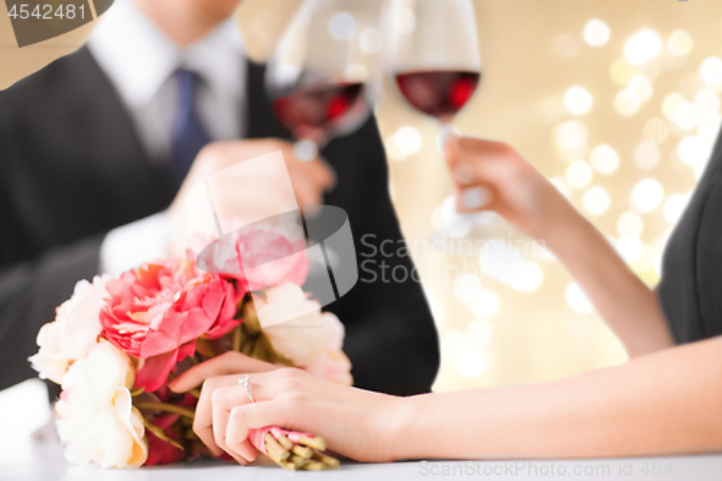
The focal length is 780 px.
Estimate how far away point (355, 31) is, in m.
0.581
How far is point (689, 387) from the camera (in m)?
0.456
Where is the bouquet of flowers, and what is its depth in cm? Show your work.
Position in the image: (181, 335)
Edge pixels: (57, 405), (316, 304)
Apparent size = sqrt((316 - 57)^2 + (405 - 304)^2) = 278 px
Actual size: about 18.0 cm
Distance = focal length * actual size / apparent size = 780 * 18.0 / 278 = 50.5 cm
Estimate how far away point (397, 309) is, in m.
0.638
